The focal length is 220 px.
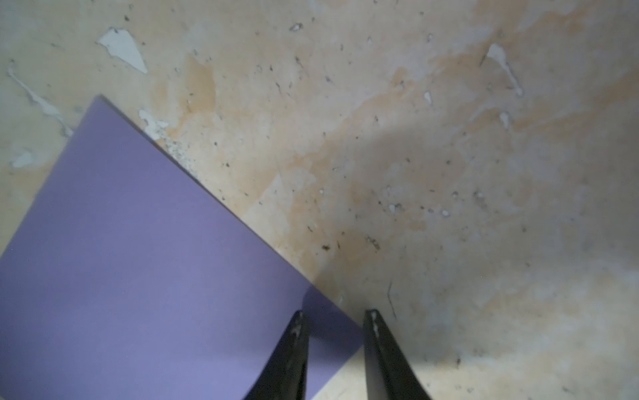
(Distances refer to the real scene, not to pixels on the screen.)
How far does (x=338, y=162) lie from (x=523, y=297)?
0.092 meters

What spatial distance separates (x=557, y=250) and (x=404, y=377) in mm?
80

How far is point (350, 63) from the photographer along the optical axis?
8.4cm

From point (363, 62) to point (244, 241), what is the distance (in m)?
0.082

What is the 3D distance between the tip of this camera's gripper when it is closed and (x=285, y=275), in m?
0.027

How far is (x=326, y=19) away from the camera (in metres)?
0.083

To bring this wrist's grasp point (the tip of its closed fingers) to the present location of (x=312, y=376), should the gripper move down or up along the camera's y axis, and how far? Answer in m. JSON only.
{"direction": "down", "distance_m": 0.026}

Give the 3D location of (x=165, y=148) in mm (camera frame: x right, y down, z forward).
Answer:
(-67, -18, 92)

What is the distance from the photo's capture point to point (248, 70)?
0.283 feet

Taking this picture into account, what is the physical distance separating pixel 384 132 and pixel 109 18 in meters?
0.114

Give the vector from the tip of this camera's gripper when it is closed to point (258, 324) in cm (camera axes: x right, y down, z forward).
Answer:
(-3.2, 0.3, 0.4)

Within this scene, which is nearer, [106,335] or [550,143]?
[550,143]

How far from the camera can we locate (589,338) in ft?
0.305

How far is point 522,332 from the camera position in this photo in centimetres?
9.4

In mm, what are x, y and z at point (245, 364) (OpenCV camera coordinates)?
(-38, 72, 102)

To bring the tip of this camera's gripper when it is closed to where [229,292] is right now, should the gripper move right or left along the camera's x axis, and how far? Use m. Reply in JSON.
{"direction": "left", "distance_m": 0.044}

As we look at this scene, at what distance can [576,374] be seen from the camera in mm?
95

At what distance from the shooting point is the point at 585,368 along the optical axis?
0.095 m

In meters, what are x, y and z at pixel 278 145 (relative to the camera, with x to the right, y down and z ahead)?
(-0.020, -0.018, 0.089)

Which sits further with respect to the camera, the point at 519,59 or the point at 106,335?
the point at 106,335

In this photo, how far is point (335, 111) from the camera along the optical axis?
8.7 cm

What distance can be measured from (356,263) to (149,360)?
0.351 ft

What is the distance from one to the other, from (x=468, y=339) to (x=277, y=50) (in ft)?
0.441

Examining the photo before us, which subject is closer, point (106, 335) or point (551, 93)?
point (551, 93)

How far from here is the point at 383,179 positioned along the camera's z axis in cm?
8.9
